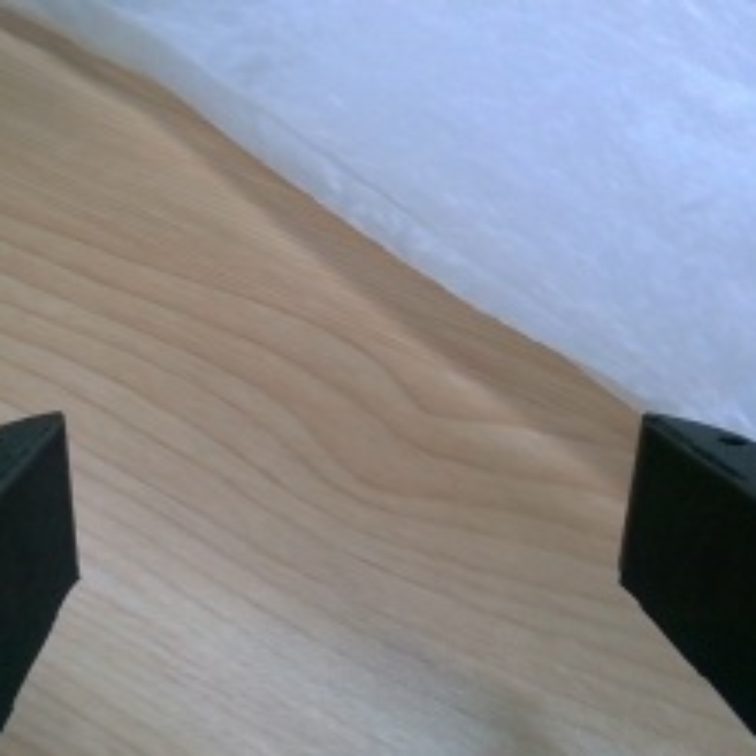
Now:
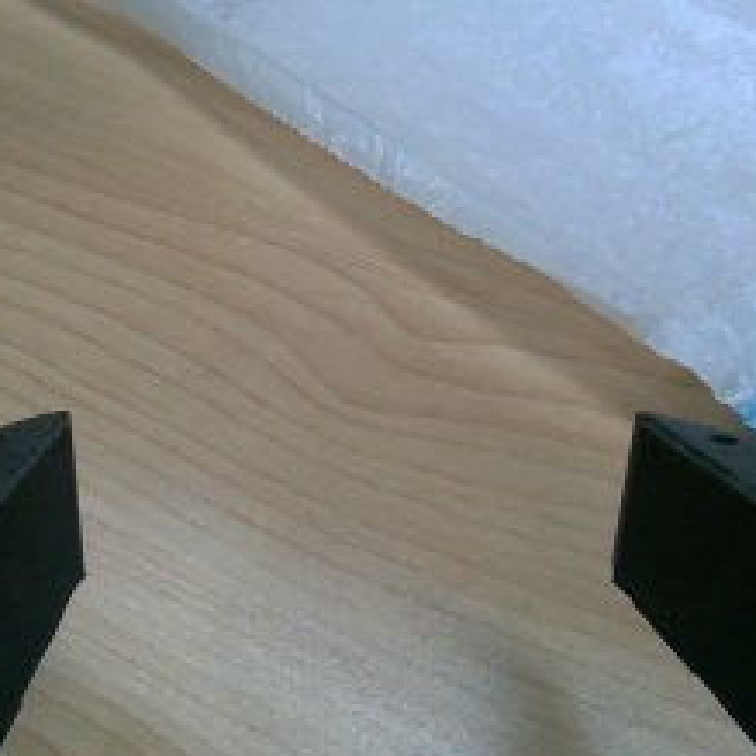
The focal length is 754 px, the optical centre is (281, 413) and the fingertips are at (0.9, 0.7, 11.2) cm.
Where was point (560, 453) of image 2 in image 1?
[573, 541]
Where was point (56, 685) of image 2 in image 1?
[19, 747]
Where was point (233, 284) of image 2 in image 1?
[248, 355]
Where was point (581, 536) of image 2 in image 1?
[591, 629]
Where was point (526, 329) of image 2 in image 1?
[540, 409]
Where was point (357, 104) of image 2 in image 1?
[375, 174]
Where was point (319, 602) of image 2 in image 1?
[323, 690]
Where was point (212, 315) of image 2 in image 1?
[226, 387]
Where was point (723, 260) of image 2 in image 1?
[739, 341]
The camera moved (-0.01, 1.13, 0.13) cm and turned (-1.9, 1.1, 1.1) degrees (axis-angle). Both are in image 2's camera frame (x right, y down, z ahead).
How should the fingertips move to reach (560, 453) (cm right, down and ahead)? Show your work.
Same point in image 1: (573, 541)
Lens distortion: small
Corrected for the turn = (573, 541) rotated by (1.9, -1.1, -1.1) degrees = (557, 509)
Shift in y = 509 - 453 = 56 px
Pixels from centre = 509 - 413 = 96 px
Depth = (focal length * move down - pixels from centre * move ahead) / shift = (754 * 1.13 - 96 * 0.13) / 56 = (852.02 - 12.48) / 56 = 839.54 / 56 = 15.0 cm
Right of the camera = (x - centre x) * depth / focal length = (560 - 281) * 15.0 / 754 = 5.6 cm
Down from the camera = (y - centre y) * depth / focal length = (453 - 413) * 15.0 / 754 = 0.8 cm
From the fingertips = (right, down, depth) - fingertips = (5.6, 0.8, 15.0) - (0.9, 0.7, 11.2) = (4.7, 0.1, 3.8) cm
Between the fingers? no
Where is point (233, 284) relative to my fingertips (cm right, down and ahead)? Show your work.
Same point in image 1: (248, 355)
Lens distortion: small
Corrected for the turn = (248, 355) rotated by (1.9, -1.1, -1.1) degrees = (232, 330)
Shift in y = 330 - 284 = 46 px
Pixels from centre = 330 - 413 = -83 px
Depth = (focal length * move down - pixels from centre * move ahead) / shift = (754 * 1.13 - (-83) * 0.13) / 46 = (852.02 - (-10.79)) / 46 = 862.81 / 46 = 18.8 cm
Right of the camera = (x - centre x) * depth / focal length = (233 - 281) * 18.8 / 754 = -1.2 cm
Down from the camera = (y - centre y) * depth / focal length = (284 - 413) * 18.8 / 754 = -3.2 cm
From the fingertips = (right, down, depth) - fingertips = (-1.2, -3.2, 18.8) - (0.9, 0.7, 11.2) = (-2.1, -3.9, 7.6) cm
Between the fingers? no
